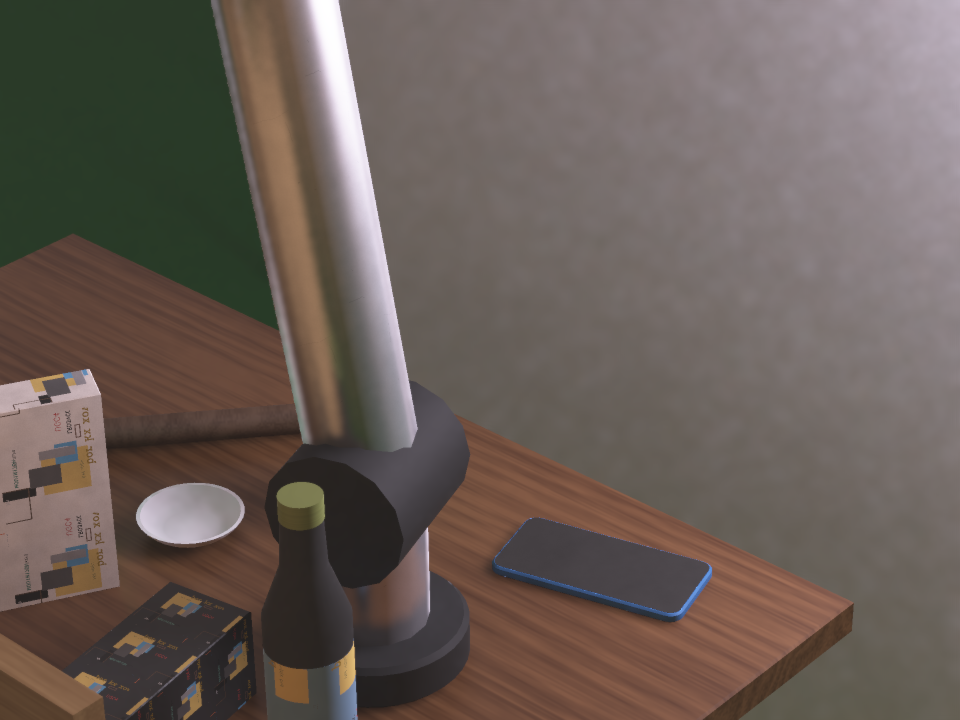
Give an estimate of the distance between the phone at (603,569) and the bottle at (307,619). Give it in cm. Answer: 35 centimetres.
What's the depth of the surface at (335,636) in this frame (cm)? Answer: 174 centimetres.
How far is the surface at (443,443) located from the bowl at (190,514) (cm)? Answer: 31 centimetres.
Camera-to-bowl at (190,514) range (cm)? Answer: 210 centimetres.
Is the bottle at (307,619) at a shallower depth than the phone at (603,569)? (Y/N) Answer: Y.
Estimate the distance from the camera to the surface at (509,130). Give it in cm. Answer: 251 centimetres.
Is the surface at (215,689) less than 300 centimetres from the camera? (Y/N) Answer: Y.
